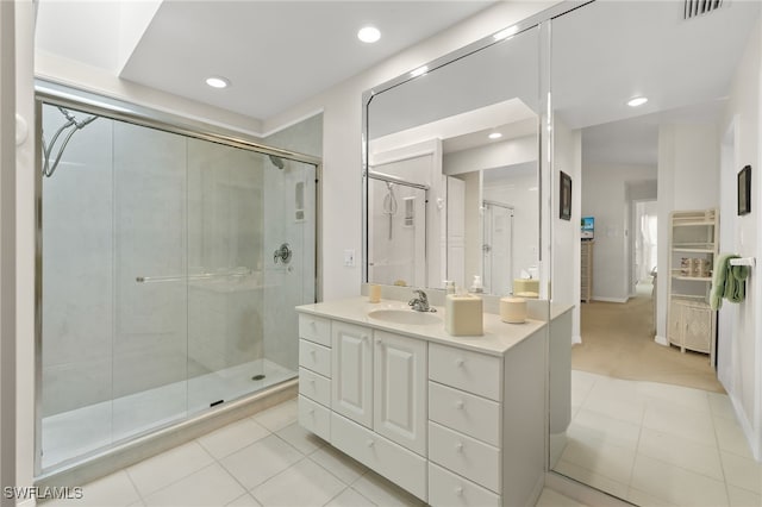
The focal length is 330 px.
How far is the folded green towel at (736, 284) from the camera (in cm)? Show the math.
Endpoints: (739, 265), (733, 302)
True size: about 13.8 cm
Size in pixels = sqrt((739 - 733)^2 + (302 - 265)^2) = 37 px
Distance from the camera = focal length * true size / size in pixels = 330 * 13.8 / 37 = 123.1 cm
